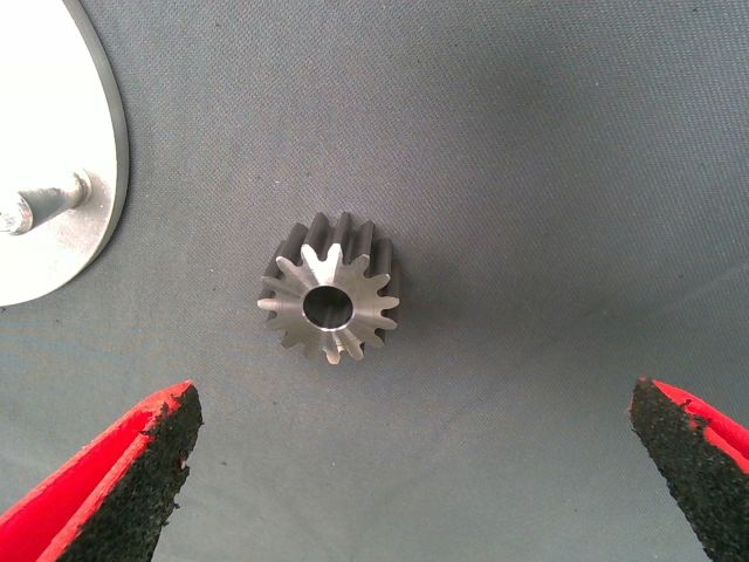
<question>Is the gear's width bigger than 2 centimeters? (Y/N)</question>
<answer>Y</answer>
